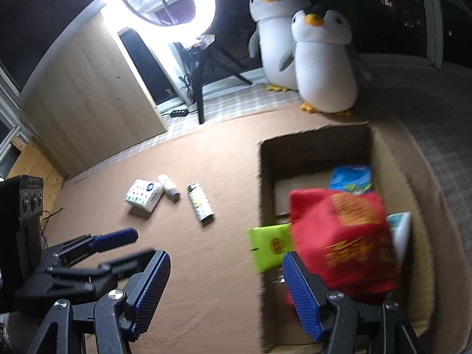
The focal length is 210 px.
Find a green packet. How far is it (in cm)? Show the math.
Position in the image: (269, 244)
Edges: (268, 225), (275, 268)
Size in pixels = sqrt((275 - 268)^2 + (268 - 225)^2) = 44 px
True size ≈ 4.2 cm
Distance from the camera = focal length * true size / size in pixels = 210 * 4.2 / 44 = 20.0 cm
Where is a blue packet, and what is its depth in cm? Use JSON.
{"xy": [352, 177], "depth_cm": 23.9}
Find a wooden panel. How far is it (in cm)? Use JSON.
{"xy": [91, 93], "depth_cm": 44.7}
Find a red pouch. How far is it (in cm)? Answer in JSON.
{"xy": [344, 239], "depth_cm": 13.2}
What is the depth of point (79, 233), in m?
0.46
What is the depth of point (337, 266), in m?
0.12
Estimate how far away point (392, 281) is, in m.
0.11
